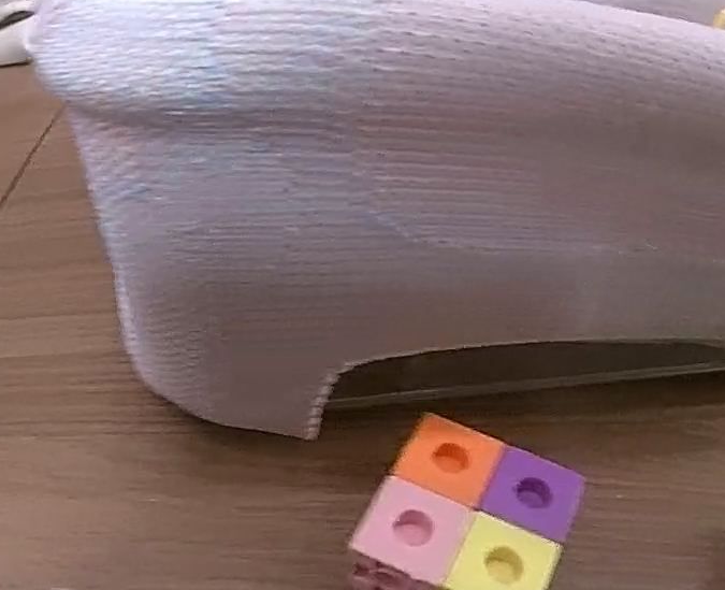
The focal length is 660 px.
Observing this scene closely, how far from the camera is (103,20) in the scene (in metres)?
0.092

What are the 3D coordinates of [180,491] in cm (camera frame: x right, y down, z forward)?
(-4.5, 4.8, 15.3)

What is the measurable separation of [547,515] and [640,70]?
0.294ft

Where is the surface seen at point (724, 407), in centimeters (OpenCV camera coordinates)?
(11.4, 3.0, 18.3)

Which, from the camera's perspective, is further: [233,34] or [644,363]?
[644,363]

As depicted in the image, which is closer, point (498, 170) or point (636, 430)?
point (498, 170)

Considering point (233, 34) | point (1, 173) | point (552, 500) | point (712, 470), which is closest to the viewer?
point (233, 34)

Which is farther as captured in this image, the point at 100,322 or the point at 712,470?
the point at 100,322

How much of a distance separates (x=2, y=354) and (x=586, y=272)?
170 millimetres

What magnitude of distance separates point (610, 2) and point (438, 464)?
17.5 centimetres

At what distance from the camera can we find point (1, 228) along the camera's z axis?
241 millimetres

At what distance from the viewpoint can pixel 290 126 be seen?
0.099 m

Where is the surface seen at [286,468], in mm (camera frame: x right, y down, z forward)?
(-19, 43, 160)

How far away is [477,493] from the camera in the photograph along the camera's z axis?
134mm

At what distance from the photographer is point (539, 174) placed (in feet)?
0.366

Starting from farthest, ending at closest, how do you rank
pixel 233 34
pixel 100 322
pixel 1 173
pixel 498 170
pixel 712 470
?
pixel 1 173 → pixel 100 322 → pixel 712 470 → pixel 498 170 → pixel 233 34

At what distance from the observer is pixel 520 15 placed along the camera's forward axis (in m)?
0.091

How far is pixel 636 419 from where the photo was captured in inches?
6.99

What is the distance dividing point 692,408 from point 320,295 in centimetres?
12.5

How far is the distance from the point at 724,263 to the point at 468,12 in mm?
88

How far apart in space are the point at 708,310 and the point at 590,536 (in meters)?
0.064

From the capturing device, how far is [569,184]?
0.114 meters

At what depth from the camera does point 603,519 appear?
15.2 cm
